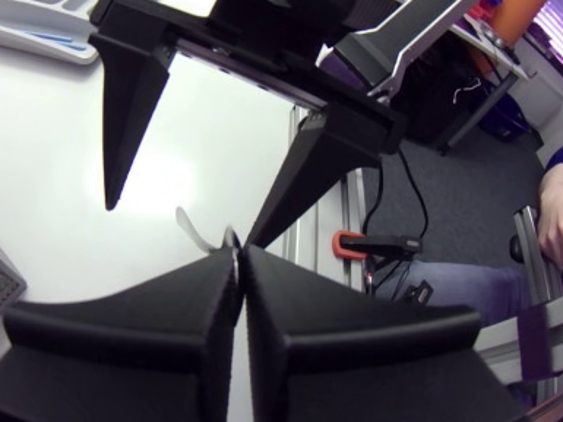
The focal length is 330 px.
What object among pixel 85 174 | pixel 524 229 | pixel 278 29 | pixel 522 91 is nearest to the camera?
pixel 278 29

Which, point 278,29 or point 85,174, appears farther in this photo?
point 85,174

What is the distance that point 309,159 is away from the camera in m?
0.14

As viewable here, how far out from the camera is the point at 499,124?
2.09 m

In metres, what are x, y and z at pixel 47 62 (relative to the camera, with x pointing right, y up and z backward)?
(-0.341, 0.213, -0.361)

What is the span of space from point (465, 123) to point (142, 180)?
5.882 ft

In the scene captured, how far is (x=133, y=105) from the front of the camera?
0.12 m

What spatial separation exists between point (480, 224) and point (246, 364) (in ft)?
5.95

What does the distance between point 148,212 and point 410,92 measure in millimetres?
1713

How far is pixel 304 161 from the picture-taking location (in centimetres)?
13.9

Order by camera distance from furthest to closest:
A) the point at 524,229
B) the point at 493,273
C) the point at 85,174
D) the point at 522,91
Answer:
the point at 522,91, the point at 493,273, the point at 524,229, the point at 85,174

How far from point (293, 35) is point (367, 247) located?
261 millimetres

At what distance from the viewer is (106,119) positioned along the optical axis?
12.4 centimetres

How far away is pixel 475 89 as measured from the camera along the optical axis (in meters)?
1.39

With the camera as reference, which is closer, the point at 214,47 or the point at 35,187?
the point at 214,47

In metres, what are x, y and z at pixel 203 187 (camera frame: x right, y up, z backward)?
(-0.088, 0.026, -0.369)

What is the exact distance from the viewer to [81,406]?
31 mm

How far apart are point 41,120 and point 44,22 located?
215 millimetres

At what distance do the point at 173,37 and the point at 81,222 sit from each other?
25.2 centimetres

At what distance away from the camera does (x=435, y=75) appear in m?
1.43

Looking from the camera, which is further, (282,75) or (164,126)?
(164,126)

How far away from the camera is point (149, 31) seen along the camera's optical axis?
115 millimetres

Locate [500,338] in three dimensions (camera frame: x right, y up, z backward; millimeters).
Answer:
(102, -61, -120)
